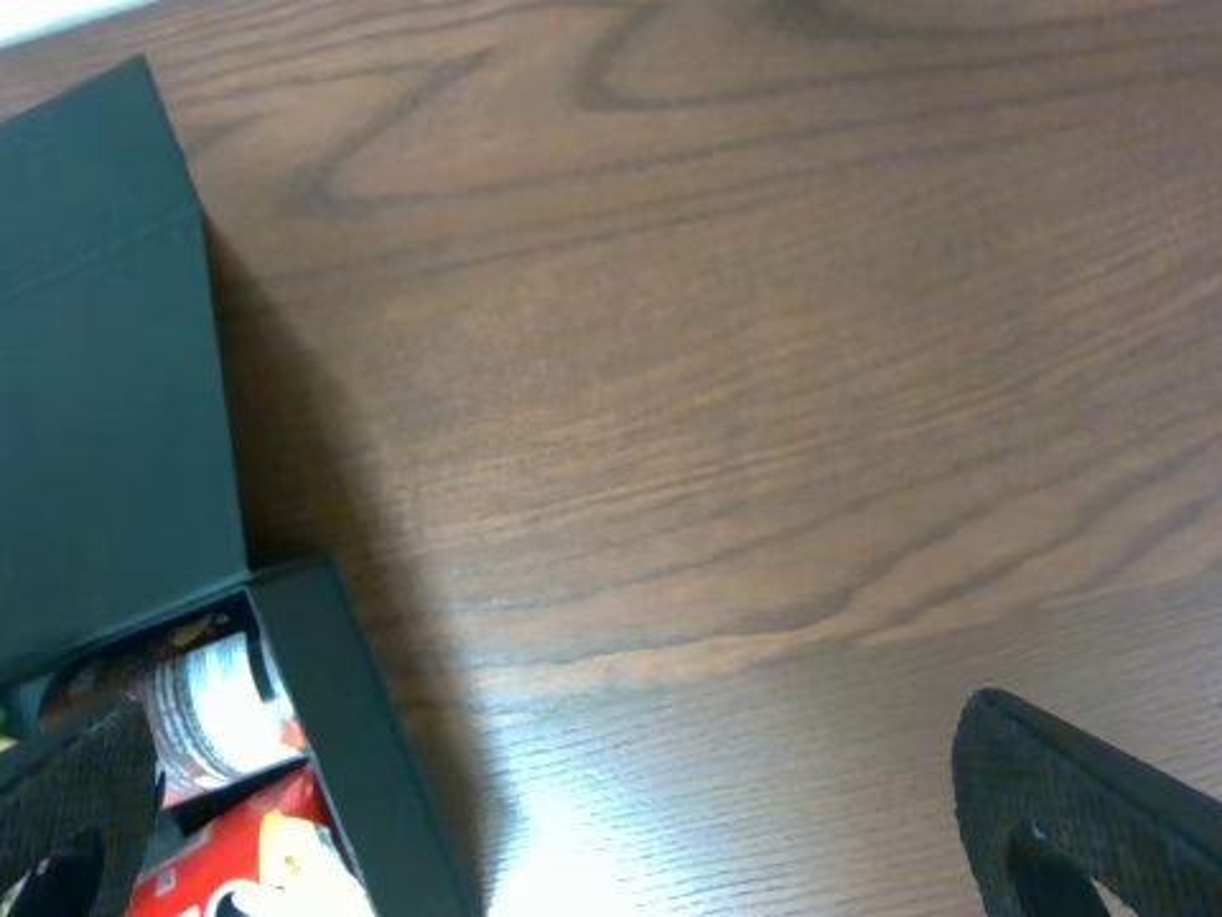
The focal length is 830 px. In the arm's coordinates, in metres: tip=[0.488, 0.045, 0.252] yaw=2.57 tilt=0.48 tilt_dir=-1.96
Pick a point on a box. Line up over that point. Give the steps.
Box: at (21, 520)
Going straight down, the gripper lands at: (602, 561)
Gap right in the image: about -0.226 m
Gap up in the image: about 0.016 m
Image right, in the arm's axes = (cos(yaw), sin(yaw)) = (cos(2.57), sin(2.57)) = (-0.841, 0.541)
Image up, in the arm's axes = (-sin(yaw), cos(yaw)) = (-0.541, -0.841)
Move = gap right * image right + gap up * image up = -0.226 * (-0.841, 0.541) + 0.016 * (-0.541, -0.841) = (0.181, -0.136) m
New position = tip + move = (0.488, 0.045) + (0.181, -0.136) = (0.669, -0.091) m
Length of the move = sqrt(0.181^2 + (-0.136)^2) = 0.226 m
Lined up before the move (within 0.02 m)? 0.226 >= 0.02, so no
